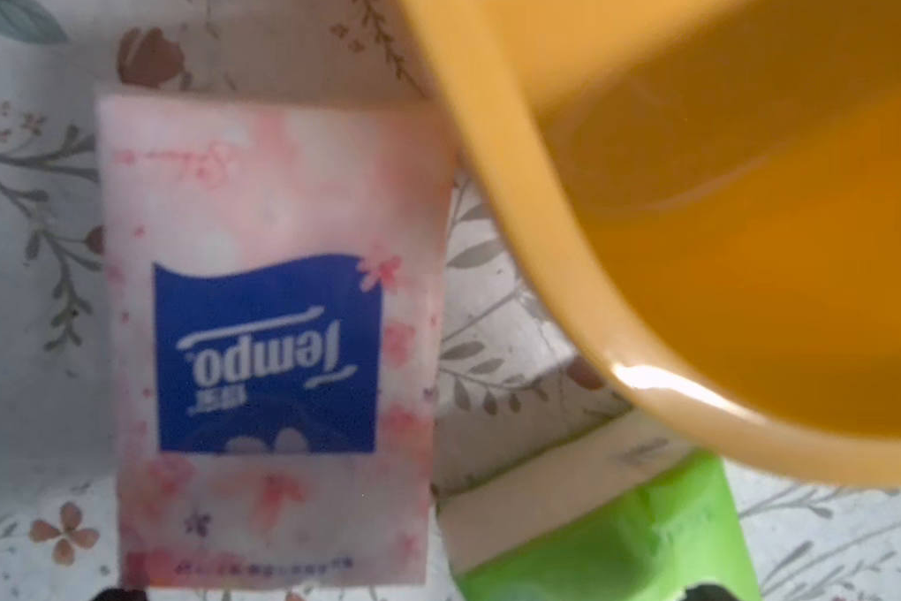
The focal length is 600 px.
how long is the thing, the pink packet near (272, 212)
about 2.8 inches
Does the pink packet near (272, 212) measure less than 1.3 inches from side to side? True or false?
false
